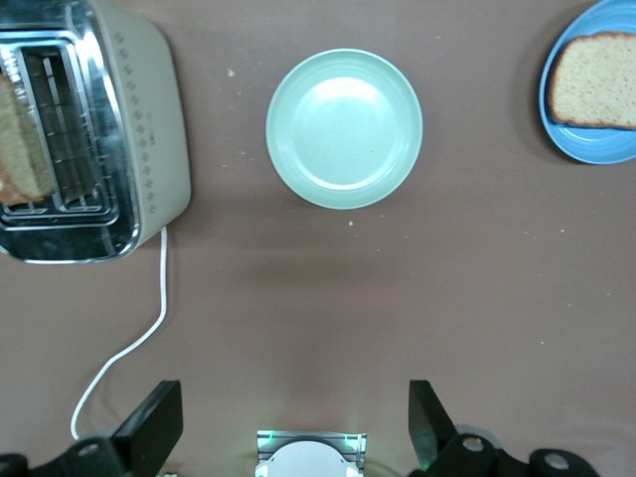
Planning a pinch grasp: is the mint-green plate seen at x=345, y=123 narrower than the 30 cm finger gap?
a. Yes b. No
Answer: a
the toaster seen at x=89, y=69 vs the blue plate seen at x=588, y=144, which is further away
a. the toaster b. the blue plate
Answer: b
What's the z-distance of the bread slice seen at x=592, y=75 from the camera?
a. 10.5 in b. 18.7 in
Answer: b
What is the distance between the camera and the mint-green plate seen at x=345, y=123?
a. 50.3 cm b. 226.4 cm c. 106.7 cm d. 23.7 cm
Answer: a
